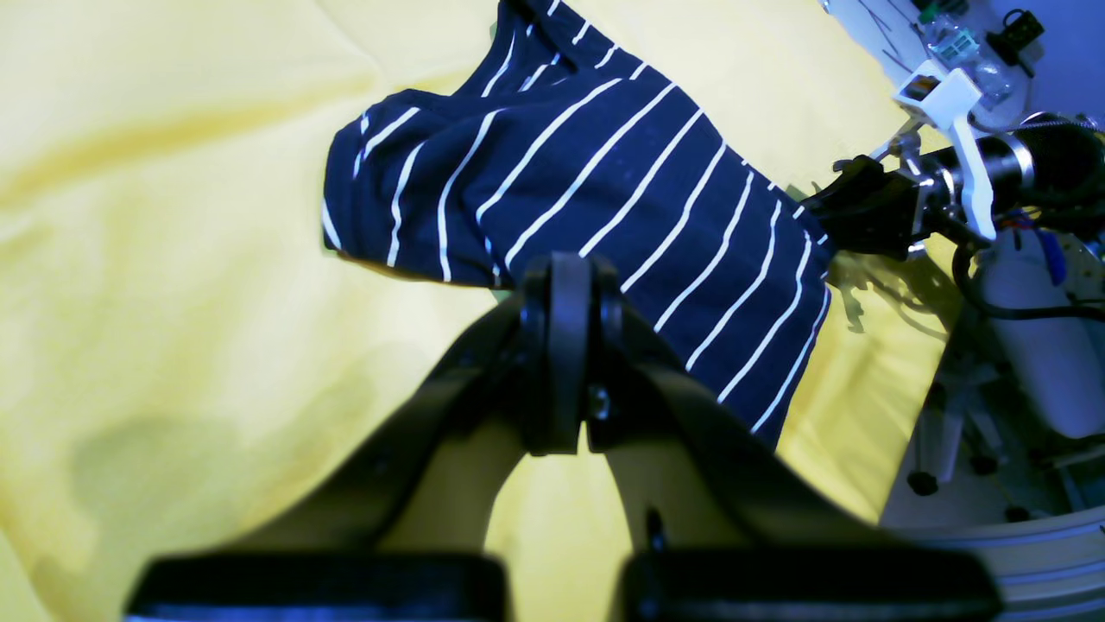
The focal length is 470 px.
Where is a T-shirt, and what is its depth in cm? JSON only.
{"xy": [604, 199], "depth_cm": 28.8}
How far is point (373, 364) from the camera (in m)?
0.207
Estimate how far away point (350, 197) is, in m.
0.231
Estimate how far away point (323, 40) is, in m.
0.268
